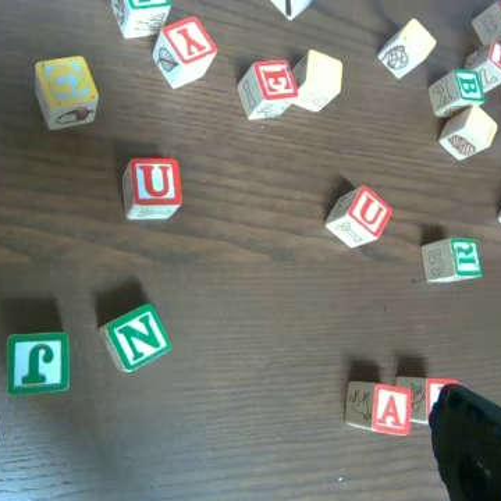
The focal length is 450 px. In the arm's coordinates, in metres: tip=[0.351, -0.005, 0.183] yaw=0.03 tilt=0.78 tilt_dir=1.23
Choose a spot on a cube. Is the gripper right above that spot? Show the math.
Cube: at (137, 336)
Spot straight below the gripper: (96, 385)
Gap right in the image ≈ 0.017 m
Gap up in the image ≈ 0.028 m
Image right, in the arm's axes = (cos(yaw), sin(yaw)) = (cos(0.03), sin(0.03)) = (1.000, 0.030)
Image up, in the arm's axes = (-sin(yaw), cos(yaw)) = (-0.030, 1.000)
Move = gap right × image right + gap up × image up = 0.017 × (1.000, 0.030) + 0.028 × (-0.030, 1.000) = (0.016, 0.029) m
New position = tip + move = (0.351, -0.005) + (0.016, 0.029) = (0.367, 0.024) m
Length of the move = √(0.016² + 0.029²) = 0.033 m
Lined up (within 0.02 m)? 0.033 ≥ 0.02, so no
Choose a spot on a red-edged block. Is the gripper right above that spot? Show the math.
Red-edged block: at (393, 397)
Spot straight below the gripper: (96, 385)
Gap right in the image ≈ 0.190 m
Gap up in the image ≈ -0.007 m
Image right, in the arm's axes = (cos(yaw), sin(yaw)) = (cos(0.03), sin(0.03)) = (1.000, 0.030)
Image up, in the arm's axes = (-sin(yaw), cos(yaw)) = (-0.030, 1.000)
Move = gap right × image right + gap up × image up = 0.190 × (1.000, 0.030) + (-0.007) × (-0.030, 1.000) = (0.190, -0.001) m
New position = tip + move = (0.351, -0.005) + (0.190, -0.001) = (0.541, -0.006) m
Length of the move = √(0.190² + (-0.001)²) = 0.190 m
Lined up (within 0.02 m)? 0.190 ≥ 0.02, so no
